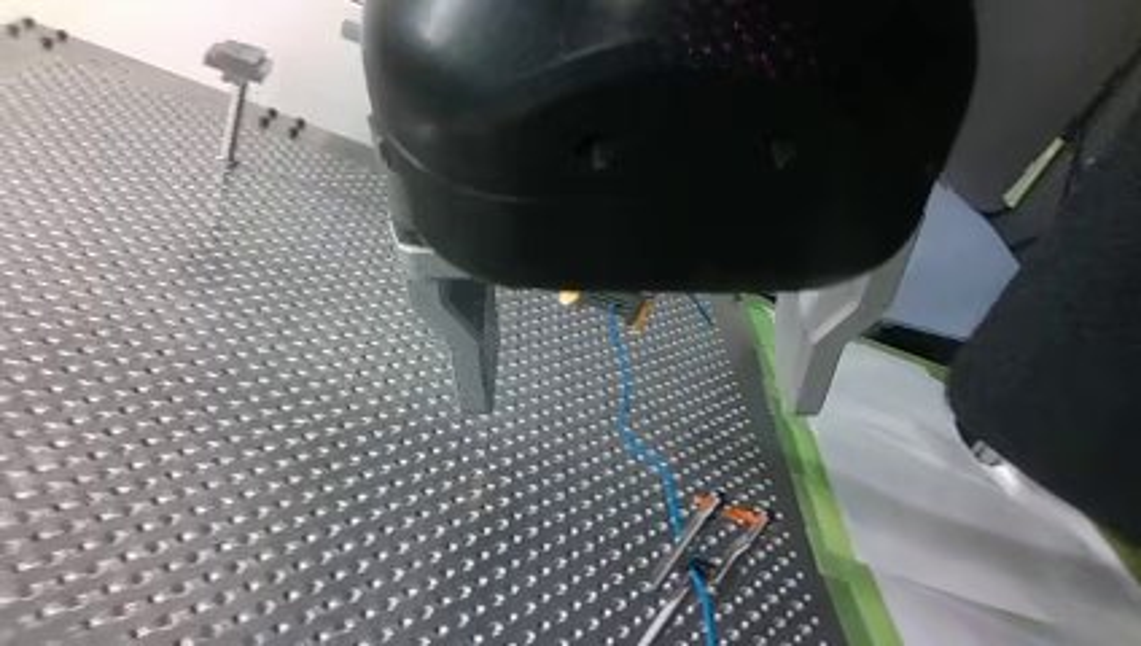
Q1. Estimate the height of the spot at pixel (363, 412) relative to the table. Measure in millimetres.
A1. 0

